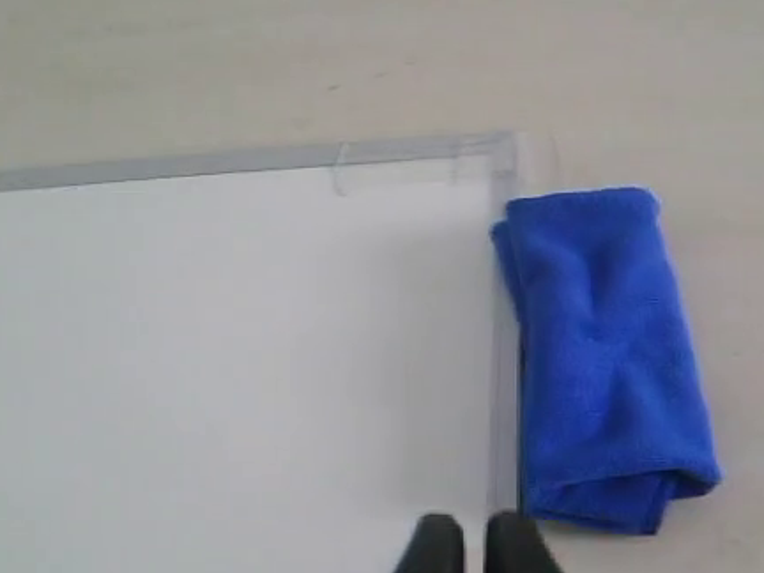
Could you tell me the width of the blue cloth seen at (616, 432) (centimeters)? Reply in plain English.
About 7.3 cm across.
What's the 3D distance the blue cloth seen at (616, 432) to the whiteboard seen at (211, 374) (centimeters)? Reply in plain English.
Close to 21.9 cm.
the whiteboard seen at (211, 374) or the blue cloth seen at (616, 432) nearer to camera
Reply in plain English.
The blue cloth is closer.
